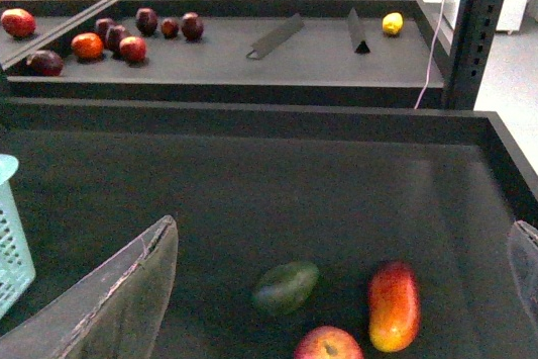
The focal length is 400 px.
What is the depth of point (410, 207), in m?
0.683
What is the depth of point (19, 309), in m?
0.508
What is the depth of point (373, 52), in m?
1.214
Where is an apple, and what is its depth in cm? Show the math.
Location: (328, 356)
Endpoints: (295, 353), (362, 353)
Apparent size = 362 - 295 = 67 px
True size ~ 7.2 cm
Distance from the camera = focal length * true size / apparent size = 400 * 7.2 / 67 = 43.0 cm
